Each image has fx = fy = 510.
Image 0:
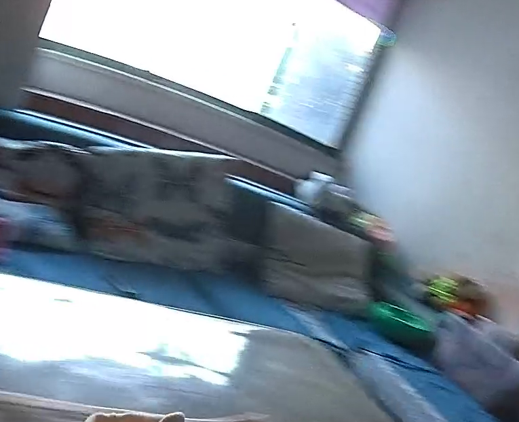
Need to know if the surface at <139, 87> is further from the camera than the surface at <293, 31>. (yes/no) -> No
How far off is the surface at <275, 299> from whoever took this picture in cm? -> 208
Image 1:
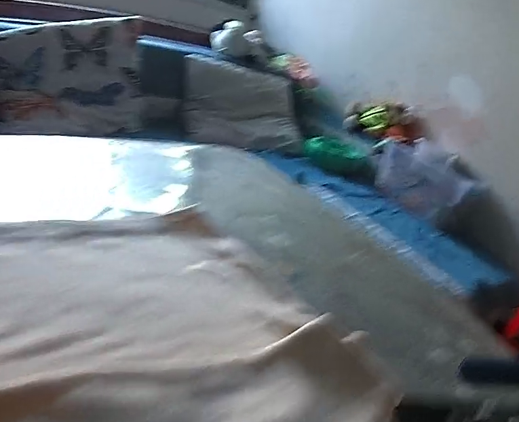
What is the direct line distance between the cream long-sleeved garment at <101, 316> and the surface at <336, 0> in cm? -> 284
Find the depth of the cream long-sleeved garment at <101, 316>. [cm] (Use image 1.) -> 29
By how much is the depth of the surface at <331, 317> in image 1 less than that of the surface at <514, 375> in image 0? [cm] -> 137
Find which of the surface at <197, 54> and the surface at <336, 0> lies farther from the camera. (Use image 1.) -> surface at <336, 0>
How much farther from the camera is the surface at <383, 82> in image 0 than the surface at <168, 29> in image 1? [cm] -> 70
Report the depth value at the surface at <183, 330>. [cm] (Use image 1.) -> 30
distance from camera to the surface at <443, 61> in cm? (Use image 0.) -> 290
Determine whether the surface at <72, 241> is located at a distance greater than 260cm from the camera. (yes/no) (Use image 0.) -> No
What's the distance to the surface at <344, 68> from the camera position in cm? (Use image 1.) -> 273
